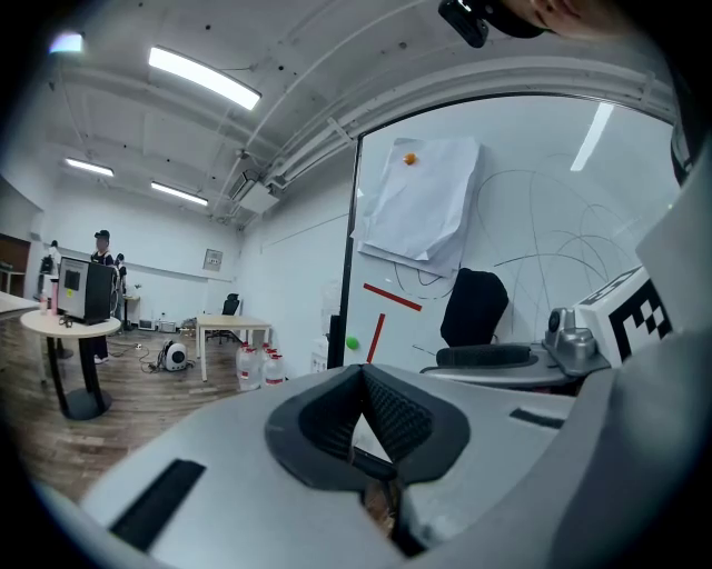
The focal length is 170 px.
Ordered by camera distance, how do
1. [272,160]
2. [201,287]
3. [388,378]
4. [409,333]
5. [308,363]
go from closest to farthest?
[388,378]
[409,333]
[308,363]
[272,160]
[201,287]

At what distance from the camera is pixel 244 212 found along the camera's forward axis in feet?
11.475

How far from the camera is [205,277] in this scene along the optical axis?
3323 millimetres

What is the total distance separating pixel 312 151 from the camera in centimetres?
165.8

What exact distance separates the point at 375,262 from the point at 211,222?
203.83 inches

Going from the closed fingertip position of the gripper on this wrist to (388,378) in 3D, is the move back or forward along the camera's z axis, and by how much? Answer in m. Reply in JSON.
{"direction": "back", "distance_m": 0.024}

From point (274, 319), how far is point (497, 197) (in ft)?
8.919

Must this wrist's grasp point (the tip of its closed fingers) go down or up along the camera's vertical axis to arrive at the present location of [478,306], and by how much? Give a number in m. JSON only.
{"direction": "up", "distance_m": 0.023}

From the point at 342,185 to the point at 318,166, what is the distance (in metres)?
0.857

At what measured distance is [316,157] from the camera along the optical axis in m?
1.664

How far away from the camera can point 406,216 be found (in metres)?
0.316

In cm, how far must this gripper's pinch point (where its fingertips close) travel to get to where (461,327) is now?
16.4

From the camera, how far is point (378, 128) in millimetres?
417

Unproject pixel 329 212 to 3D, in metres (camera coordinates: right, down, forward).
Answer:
(-0.342, -0.857, 1.933)

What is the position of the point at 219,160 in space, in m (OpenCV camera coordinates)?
(-2.313, -2.060, 1.952)

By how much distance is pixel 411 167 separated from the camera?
1.091 ft

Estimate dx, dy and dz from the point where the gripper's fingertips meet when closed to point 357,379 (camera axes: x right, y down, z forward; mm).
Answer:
(-8, 8, -12)

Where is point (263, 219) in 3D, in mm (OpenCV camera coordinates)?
(-2057, -1389, 3236)

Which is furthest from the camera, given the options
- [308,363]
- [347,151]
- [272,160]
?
[272,160]

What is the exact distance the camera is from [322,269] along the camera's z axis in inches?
73.27

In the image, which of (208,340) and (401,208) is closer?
(401,208)

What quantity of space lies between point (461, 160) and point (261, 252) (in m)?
3.417

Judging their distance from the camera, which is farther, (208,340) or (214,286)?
(214,286)

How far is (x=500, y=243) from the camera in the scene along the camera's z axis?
0.223 meters

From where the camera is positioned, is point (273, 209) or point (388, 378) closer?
point (388, 378)

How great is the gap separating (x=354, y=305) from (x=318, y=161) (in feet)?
6.806

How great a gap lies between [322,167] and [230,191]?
184.9cm
